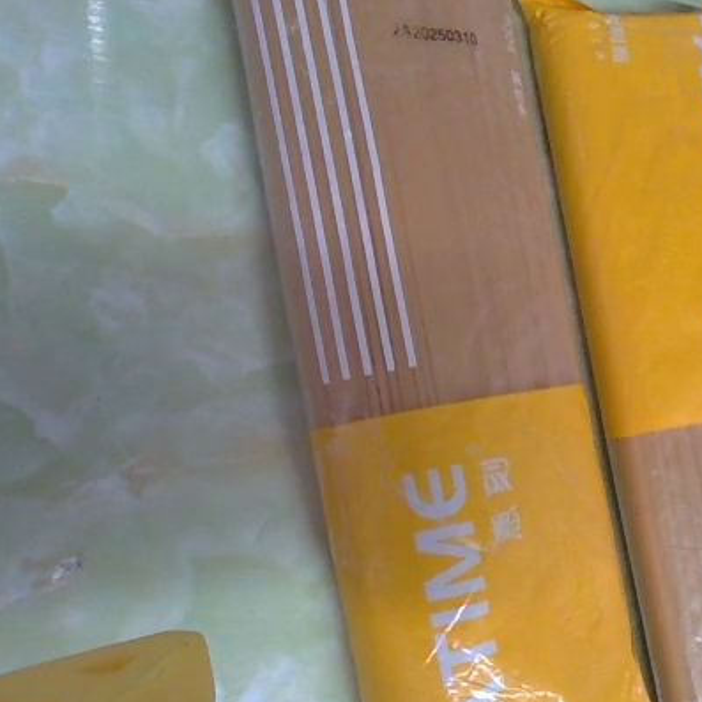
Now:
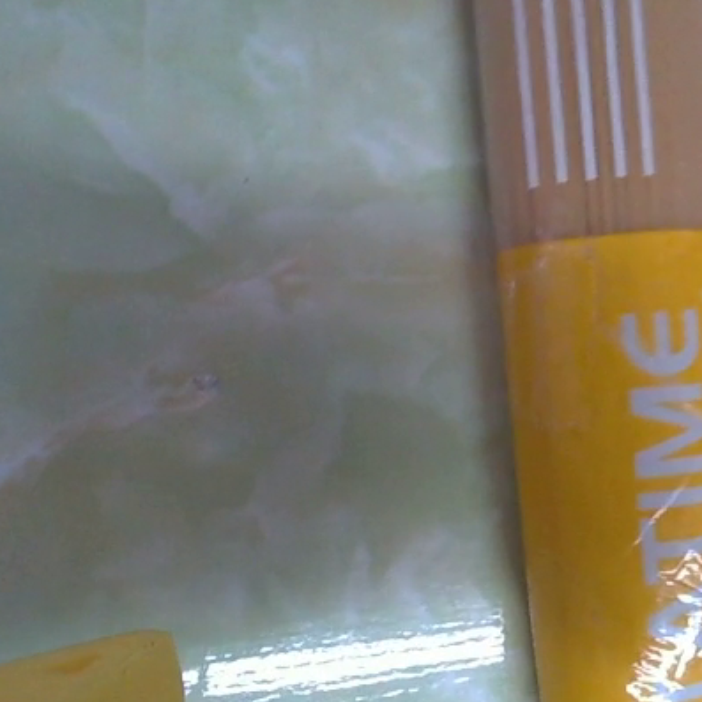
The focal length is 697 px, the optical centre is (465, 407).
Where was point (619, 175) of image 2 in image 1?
[390, 370]
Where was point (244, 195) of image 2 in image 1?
[97, 411]
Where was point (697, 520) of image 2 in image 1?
[482, 630]
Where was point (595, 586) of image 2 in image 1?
[405, 693]
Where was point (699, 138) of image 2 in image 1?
[453, 333]
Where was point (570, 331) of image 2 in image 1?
[364, 491]
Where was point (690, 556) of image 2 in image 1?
[478, 659]
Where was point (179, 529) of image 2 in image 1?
hidden
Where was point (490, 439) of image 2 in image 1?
[320, 578]
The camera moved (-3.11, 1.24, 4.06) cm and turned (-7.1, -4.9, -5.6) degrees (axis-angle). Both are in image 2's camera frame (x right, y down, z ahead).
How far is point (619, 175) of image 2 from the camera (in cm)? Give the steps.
In image 1: (390, 370)
Lens distortion: small
Without the rotation = (390, 370) rotated by (7.1, 4.9, 5.6) degrees = (457, 279)
Shift in x = 457 - 619 = -162 px
Pixels from centre = 457 - 465 = -8 px
Depth = (focal length * move right - pixels from centre * move ahead) / shift = (697 * (-3.11) - (-8) * 4.06) / (-162) = (-2167.67 - (-32.48)) / (-162) = -2135.19 / (-162) = 13.2 cm
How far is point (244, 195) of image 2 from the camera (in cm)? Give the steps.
In image 1: (97, 411)
Lens distortion: small
Without the rotation = (97, 411) rotated by (7.1, 4.9, 5.6) degrees = (172, 294)
Shift in y = 294 - 195 = 99 px
Pixels from centre = 294 - 407 = -113 px
Depth = (focal length * move down - pixels from centre * move ahead) / shift = (697 * 1.24 - (-113) * 4.06) / 99 = (864.28 - (-458.78)) / 99 = 1323.06 / 99 = 13.4 cm
